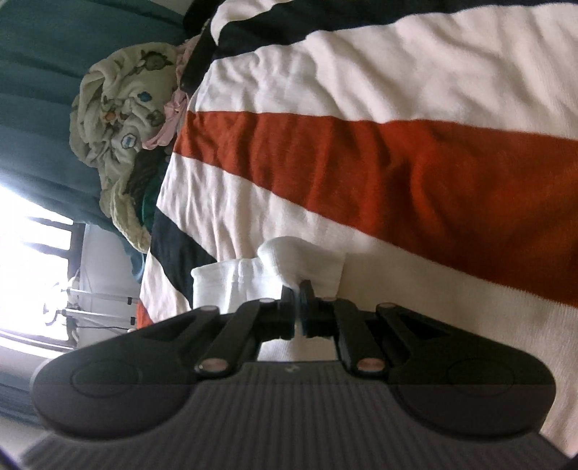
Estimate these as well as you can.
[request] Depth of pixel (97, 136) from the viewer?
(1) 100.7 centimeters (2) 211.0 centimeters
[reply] 1
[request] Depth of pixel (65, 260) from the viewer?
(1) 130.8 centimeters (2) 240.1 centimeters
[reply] 1
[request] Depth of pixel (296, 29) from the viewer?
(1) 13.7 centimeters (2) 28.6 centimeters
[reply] 2
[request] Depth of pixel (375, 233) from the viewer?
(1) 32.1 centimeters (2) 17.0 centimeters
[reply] 2
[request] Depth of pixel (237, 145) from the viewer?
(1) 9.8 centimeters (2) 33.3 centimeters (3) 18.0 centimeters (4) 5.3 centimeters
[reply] 2
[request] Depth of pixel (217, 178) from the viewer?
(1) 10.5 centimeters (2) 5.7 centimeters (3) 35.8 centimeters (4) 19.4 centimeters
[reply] 3
